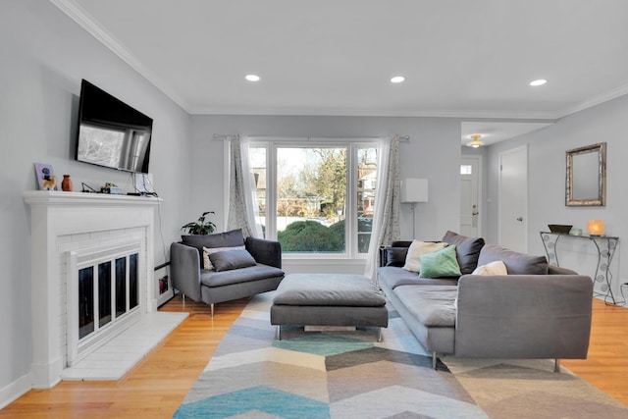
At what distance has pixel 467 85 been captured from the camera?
364cm

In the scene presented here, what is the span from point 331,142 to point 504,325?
3.28 m

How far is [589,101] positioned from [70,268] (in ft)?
19.4

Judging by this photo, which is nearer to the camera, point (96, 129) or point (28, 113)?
point (28, 113)

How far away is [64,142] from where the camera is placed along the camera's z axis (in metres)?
2.24

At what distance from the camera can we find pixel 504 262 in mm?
2553

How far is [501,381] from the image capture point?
6.84 feet

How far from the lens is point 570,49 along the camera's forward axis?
9.21 ft

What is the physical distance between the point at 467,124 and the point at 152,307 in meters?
4.88

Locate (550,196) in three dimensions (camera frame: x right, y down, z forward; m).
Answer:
(3.60, -0.19, 4.75)

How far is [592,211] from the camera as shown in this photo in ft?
13.4

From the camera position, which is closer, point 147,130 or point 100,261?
point 100,261

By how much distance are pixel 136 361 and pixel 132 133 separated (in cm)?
198

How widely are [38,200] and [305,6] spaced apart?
2.16 m

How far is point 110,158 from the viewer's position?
105 inches

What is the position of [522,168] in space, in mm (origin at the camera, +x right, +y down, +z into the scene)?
(3578, -707, 5367)

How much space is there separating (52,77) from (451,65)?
335 centimetres

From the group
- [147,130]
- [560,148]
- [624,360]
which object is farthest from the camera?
[560,148]

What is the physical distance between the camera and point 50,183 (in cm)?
204

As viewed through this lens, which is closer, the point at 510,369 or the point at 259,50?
the point at 510,369

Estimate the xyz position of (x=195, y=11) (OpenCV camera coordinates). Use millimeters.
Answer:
(-865, -1449, 2287)

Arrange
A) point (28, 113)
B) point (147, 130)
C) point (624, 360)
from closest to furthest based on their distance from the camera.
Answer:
1. point (28, 113)
2. point (624, 360)
3. point (147, 130)

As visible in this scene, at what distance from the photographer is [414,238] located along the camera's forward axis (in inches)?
183
